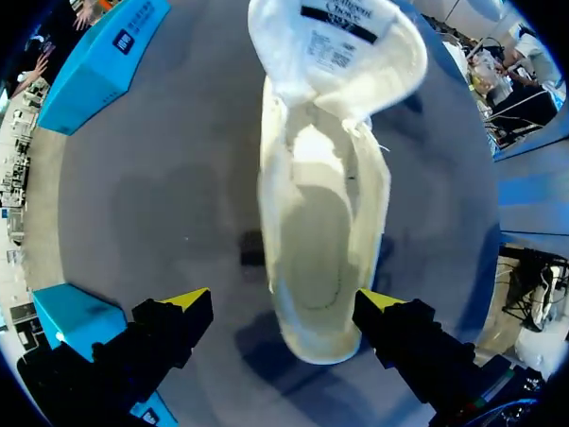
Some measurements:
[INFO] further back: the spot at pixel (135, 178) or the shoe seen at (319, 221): spot at pixel (135, 178)
